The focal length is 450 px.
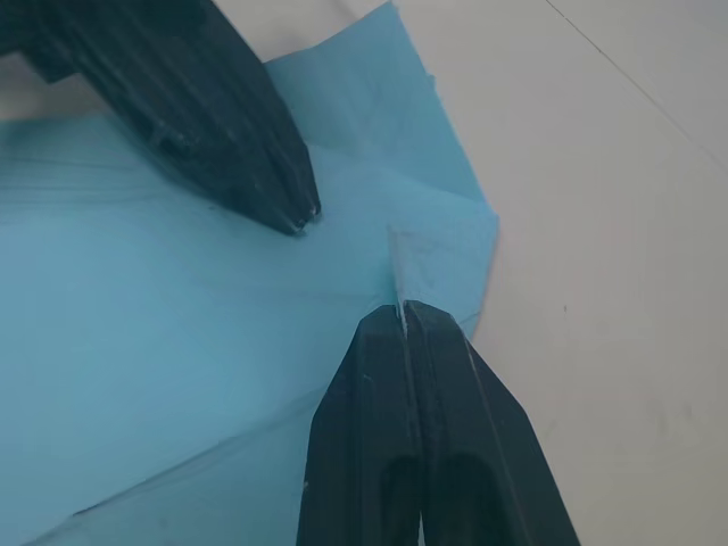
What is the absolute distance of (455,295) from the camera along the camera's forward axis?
113mm

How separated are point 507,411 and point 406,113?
0.107 m

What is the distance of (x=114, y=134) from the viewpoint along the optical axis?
0.371 feet

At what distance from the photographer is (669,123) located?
0.184m

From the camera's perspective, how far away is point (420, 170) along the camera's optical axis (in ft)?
0.443

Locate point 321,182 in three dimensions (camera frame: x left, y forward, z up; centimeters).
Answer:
(1.2, 12.4, 2.4)

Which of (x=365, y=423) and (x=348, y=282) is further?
(x=348, y=282)

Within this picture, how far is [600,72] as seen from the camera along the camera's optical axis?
19.3 centimetres

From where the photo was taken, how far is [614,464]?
103 mm

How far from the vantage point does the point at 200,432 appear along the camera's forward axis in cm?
8.2

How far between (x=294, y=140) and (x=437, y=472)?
0.263ft

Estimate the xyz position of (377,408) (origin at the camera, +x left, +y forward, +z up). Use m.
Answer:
(-0.002, 0.062, -0.019)

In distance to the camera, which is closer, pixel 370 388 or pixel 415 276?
pixel 370 388

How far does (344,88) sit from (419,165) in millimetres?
35

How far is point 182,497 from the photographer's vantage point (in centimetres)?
7.7

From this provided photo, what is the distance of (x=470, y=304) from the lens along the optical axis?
0.113 metres

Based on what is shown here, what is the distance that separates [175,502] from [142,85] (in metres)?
0.081

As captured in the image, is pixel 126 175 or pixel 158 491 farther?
pixel 126 175

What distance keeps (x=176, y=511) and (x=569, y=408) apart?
0.290ft

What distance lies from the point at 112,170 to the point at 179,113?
1.17 inches

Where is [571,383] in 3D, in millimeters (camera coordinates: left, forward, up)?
(-52, 111, -29)
